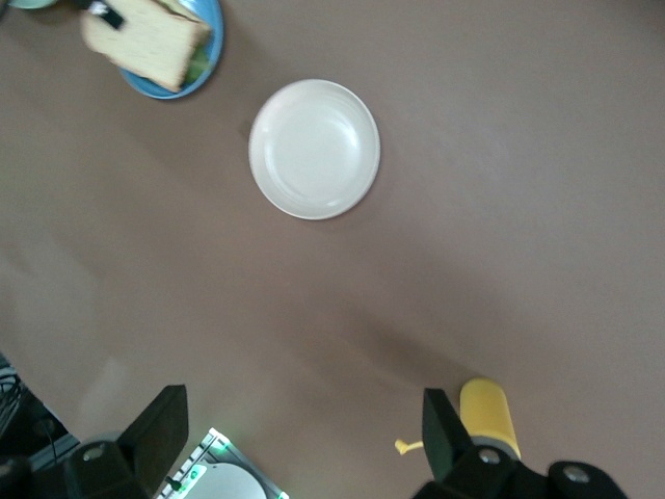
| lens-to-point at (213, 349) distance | 71.5 centimeters. |
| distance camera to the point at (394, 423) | 63.9 centimeters. |
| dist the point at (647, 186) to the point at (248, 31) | 59.5 centimeters. |
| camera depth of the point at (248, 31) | 61.3 centimeters. |
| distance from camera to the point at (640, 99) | 48.7 centimeters. |
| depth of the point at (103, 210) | 73.9 centimeters. |
